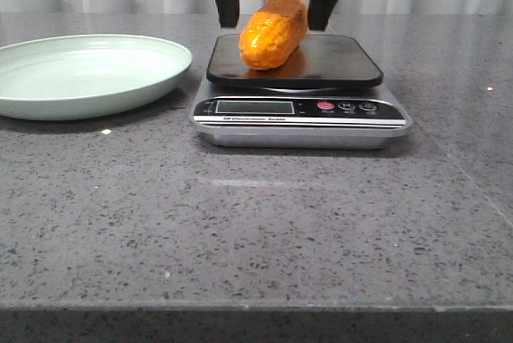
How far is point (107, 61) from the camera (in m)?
0.47
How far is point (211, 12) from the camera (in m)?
0.84
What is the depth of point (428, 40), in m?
0.85
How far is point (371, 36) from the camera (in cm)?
83.7
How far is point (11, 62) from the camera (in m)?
0.43
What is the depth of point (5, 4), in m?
0.76
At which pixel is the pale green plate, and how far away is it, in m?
(26, 80), 0.425 m
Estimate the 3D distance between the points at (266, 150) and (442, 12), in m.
0.68
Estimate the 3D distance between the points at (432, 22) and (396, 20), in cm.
11.5
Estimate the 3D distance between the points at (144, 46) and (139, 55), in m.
0.01
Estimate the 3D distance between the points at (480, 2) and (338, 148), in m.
0.63
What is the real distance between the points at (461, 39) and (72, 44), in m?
0.66
